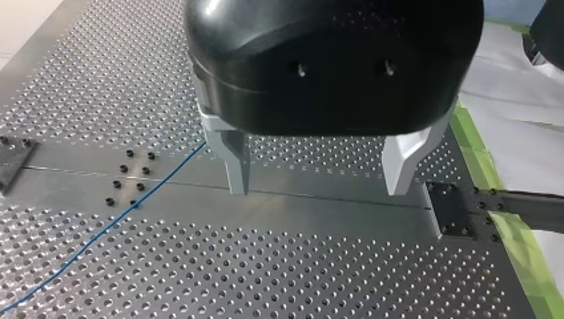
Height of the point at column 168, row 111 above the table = 0.0 centimetres
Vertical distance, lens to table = 43.5 centimetres
